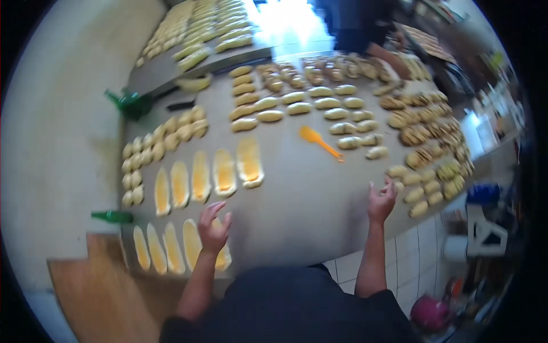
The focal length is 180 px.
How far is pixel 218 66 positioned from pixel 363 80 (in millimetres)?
685

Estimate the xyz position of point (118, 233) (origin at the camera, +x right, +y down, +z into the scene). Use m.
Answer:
(-0.743, 0.310, 0.621)

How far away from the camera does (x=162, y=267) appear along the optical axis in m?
0.556

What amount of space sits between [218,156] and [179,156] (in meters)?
0.192

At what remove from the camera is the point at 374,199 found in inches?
15.75

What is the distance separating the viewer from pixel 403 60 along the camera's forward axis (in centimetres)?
57.4

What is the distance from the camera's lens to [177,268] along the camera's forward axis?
549mm

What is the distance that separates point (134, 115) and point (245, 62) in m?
0.681

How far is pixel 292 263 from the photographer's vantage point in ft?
1.842

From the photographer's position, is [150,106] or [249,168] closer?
[249,168]

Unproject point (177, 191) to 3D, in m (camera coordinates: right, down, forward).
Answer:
(-0.343, 0.074, 0.630)

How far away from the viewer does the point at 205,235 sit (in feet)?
1.345

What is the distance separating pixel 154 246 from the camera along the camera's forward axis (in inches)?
23.30

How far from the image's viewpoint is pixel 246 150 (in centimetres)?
63.3

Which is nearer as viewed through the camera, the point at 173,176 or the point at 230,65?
the point at 173,176

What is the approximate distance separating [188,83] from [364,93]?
818 mm

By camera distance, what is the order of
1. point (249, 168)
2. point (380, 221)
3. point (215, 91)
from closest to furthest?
point (380, 221)
point (249, 168)
point (215, 91)

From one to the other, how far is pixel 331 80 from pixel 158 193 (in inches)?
34.64

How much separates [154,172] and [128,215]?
274 mm

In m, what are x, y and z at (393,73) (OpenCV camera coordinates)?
(0.635, -0.489, 0.581)

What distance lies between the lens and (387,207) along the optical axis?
382 mm

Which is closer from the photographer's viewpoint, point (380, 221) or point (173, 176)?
point (380, 221)

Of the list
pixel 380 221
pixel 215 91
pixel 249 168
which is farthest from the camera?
pixel 215 91
